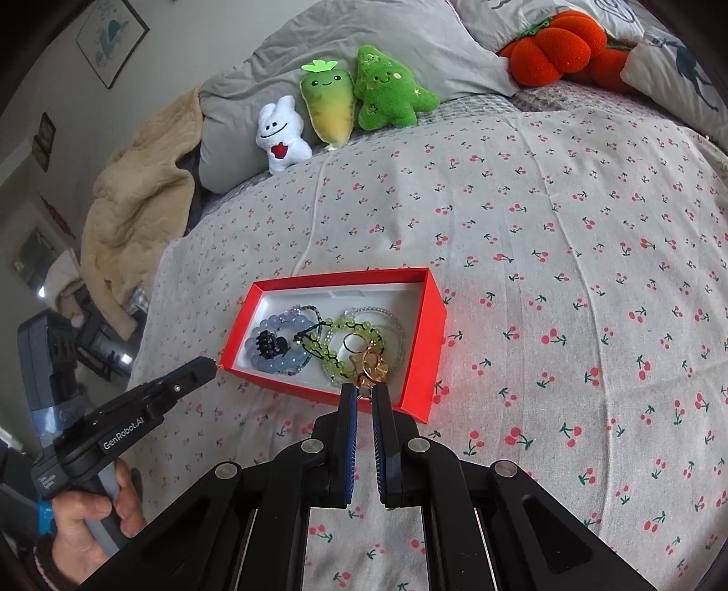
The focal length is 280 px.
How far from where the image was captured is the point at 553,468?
0.122 metres

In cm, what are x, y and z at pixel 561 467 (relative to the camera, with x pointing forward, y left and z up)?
(12.0, -11.7, -8.8)

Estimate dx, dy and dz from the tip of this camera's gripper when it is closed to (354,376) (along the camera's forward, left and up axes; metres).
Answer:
(0.057, 0.009, -0.002)

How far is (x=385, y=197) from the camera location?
31.1cm

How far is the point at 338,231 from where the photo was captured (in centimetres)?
33.4

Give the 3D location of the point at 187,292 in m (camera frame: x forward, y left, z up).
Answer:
(0.500, 0.372, 0.056)

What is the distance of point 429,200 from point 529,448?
260mm

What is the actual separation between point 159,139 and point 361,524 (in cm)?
132.0

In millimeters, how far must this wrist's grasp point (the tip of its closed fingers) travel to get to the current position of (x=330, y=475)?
61

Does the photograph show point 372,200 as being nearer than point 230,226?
Yes

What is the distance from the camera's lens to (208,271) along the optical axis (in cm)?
47.1

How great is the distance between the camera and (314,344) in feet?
0.673

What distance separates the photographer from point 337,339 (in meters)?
0.208

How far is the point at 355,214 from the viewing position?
1.084ft

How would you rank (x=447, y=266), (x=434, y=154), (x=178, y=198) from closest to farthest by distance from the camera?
(x=447, y=266), (x=434, y=154), (x=178, y=198)

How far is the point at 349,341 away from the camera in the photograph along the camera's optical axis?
8.02 inches

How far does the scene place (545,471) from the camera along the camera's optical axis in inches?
4.86

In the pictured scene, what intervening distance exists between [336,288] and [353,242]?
0.337ft

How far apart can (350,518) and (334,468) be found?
5.16 inches

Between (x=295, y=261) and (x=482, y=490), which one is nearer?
(x=482, y=490)

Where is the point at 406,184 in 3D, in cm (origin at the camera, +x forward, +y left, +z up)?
(30.2, -4.8, 16.0)

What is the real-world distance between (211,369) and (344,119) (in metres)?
0.530

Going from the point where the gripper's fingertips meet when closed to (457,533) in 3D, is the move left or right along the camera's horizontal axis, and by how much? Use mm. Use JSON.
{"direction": "right", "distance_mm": 18}

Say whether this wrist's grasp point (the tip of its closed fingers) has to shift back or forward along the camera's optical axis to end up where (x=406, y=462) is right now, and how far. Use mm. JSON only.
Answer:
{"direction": "back", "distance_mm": 56}

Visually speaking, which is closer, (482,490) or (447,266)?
(482,490)

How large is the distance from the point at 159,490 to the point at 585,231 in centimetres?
56.4

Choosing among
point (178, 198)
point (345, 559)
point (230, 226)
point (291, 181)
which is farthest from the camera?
point (178, 198)
